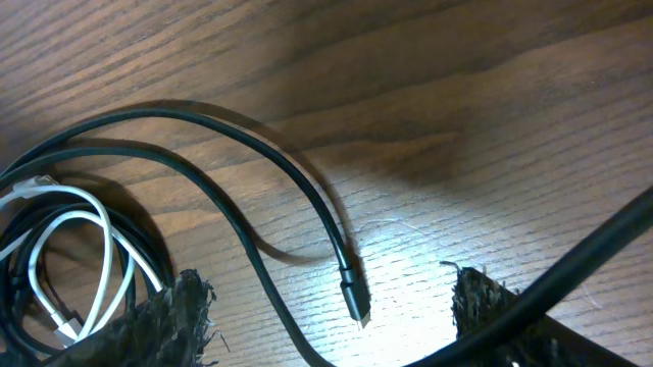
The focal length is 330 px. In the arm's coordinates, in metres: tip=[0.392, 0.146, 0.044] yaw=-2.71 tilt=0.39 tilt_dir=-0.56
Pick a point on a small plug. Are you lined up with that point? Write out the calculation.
Small plug: at (352, 285)
Where the gripper would land: (348, 252)
Gap right in the picture ≈ 0.002 m
Gap up in the picture ≈ -0.015 m
Picture right, in the arm's axes = (cos(yaw), sin(yaw)) = (cos(-2.71), sin(-2.71)) = (-0.908, -0.418)
Picture up, in the arm's axes = (-sin(yaw), cos(yaw)) = (0.418, -0.908)
Move = gap right × picture right + gap up × picture up = 0.002 × (-0.908, -0.418) + (-0.015) × (0.418, -0.908) = (-0.008, 0.013) m
New position = tip + move = (0.392, 0.146) + (-0.008, 0.013) = (0.384, 0.159) m
Length of the move = √((-0.008)² + 0.013²) = 0.015 m
Lined up (within 0.02 m)? 0.015 < 0.02, so yes
